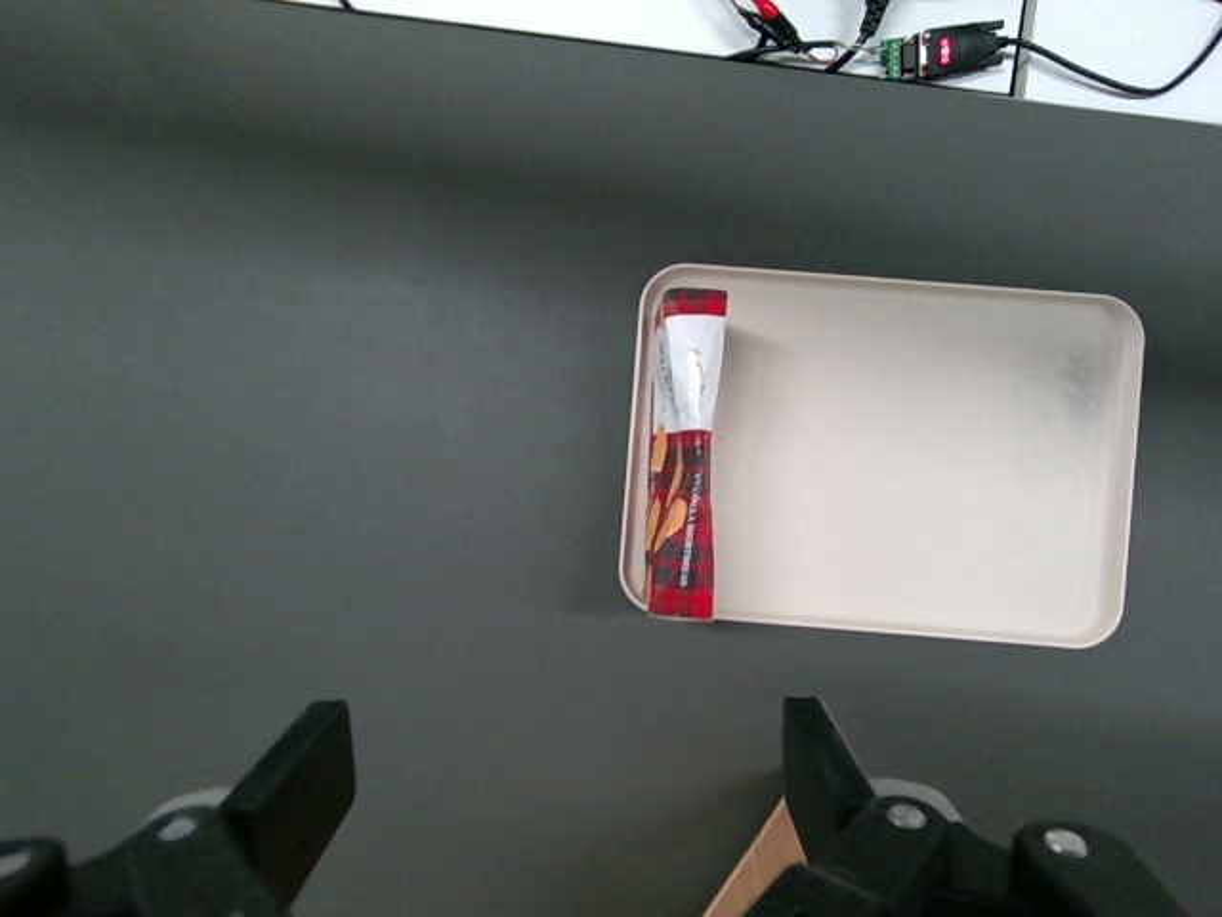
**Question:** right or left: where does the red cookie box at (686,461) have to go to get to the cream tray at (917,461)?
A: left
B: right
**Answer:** B: right

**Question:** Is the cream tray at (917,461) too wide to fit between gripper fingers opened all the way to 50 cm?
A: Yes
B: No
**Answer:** B: No

